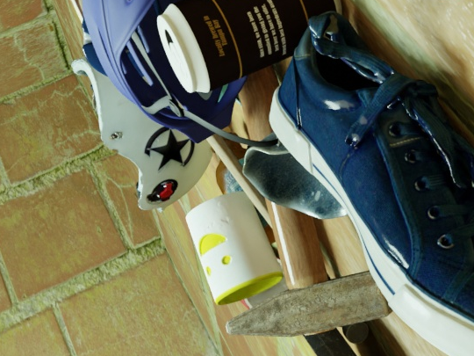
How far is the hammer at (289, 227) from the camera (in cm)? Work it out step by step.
Edge pixels: (206, 140), (385, 315)
Actual span across the line of sight: about 27.4 cm
Span in the image = sqrt((385 - 206)^2 + (315 - 140)^2) = 250 px
Focal length: about 810 px
Depth = focal length * actual span / span in the image = 810 * 27.4 / 250 = 88.8 cm
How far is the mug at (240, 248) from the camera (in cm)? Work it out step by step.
Edge pixels: (215, 197), (251, 297)
Actual span across the line of sight: about 12.2 cm
Span in the image = sqrt((251 - 215)^2 + (297 - 197)^2) = 106 px
Depth = focal length * actual span / span in the image = 810 * 12.2 / 106 = 93.2 cm
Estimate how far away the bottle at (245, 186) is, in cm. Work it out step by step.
Edge pixels: (211, 135), (275, 230)
Actual span across the line of sight: about 14.4 cm
Span in the image = sqrt((275 - 211)^2 + (230 - 135)^2) = 115 px
Depth = focal length * actual span / span in the image = 810 * 14.4 / 115 = 101.4 cm
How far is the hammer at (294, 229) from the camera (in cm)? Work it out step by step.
Edge pixels: (249, 77), (369, 322)
Actual span across the line of sight: about 26.9 cm
Span in the image = sqrt((369 - 249)^2 + (322 - 77)^2) = 273 px
Depth = focal length * actual span / span in the image = 810 * 26.9 / 273 = 79.8 cm
